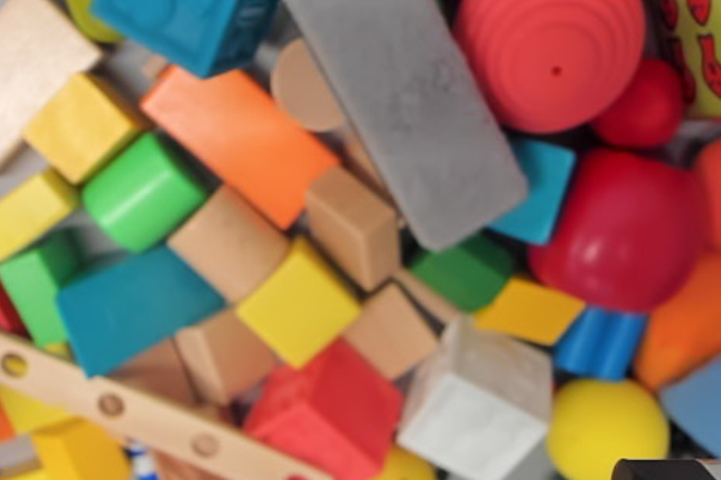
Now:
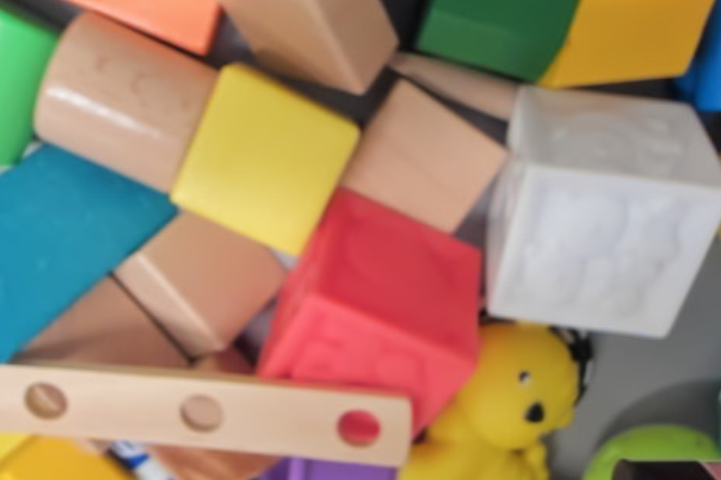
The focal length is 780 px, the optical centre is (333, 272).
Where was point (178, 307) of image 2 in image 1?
[207, 370]
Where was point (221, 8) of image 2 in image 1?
[305, 208]
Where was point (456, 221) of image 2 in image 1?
[395, 374]
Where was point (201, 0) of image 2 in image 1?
[296, 201]
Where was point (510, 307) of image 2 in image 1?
[411, 442]
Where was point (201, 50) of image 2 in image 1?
[284, 226]
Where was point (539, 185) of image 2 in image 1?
[450, 384]
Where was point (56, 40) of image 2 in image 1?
[204, 199]
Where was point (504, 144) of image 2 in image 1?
[438, 339]
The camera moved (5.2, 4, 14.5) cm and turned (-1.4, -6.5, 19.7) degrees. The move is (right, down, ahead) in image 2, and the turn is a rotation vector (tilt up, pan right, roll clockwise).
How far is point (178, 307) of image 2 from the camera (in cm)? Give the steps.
Match in image 1: (207, 370)
Lens distortion: small
Without the rotation = (207, 370) rotated by (1.4, 6.5, -19.7) degrees = (332, 372)
Disparity in x = 332 - 178 = 154 px
Pixels from centre = 332 - 333 = -1 px
Depth = (focal length × move right - pixels from centre × move ahead) / disparity = (780 × 5.2 - (-1) × 14.5) / 154 = (4056 - (-14.5)) / 154 = 4070.5 / 154 = 26.4 cm
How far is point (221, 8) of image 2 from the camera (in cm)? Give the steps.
Match in image 1: (305, 208)
Lens distortion: small
Without the rotation = (305, 208) rotated by (1.4, 6.5, -19.7) degrees = (369, 187)
Disparity in y = 187 - 8 = 179 px
Pixels from centre = 187 - 272 = -85 px
Depth = (focal length × move down - pixels from centre × move ahead) / disparity = (780 × 4 - (-85) × 14.5) / 179 = (3120 - (-1232.5)) / 179 = 4352.5 / 179 = 24.3 cm
